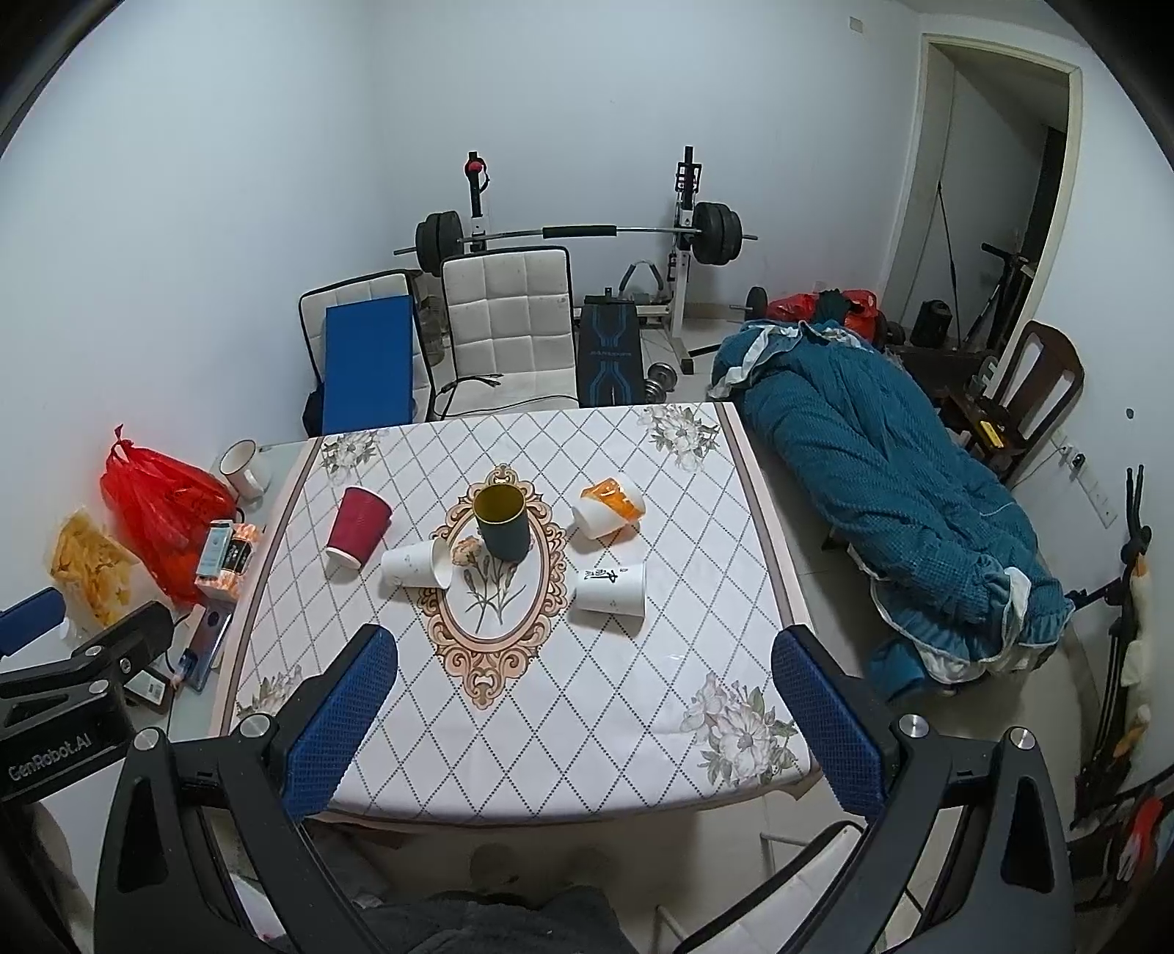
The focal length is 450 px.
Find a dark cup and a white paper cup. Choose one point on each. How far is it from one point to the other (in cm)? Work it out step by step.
Dark cup: at (499, 508), depth ~ 64.3 cm
White paper cup: at (422, 564), depth ~ 60.0 cm
Difference across the image ~ 13.1 cm
Depth difference = 64.3 - 60.0 = 4.3 cm
Total distance = sqrt(difference across the image**2 + depth difference**2) = sqrt(13.1**2 + 4.3**2) = 13.8 cm
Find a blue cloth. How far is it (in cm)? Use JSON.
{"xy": [931, 521], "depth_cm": 104.5}
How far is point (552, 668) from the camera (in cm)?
57.0
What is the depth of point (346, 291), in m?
1.228
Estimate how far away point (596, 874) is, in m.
0.886
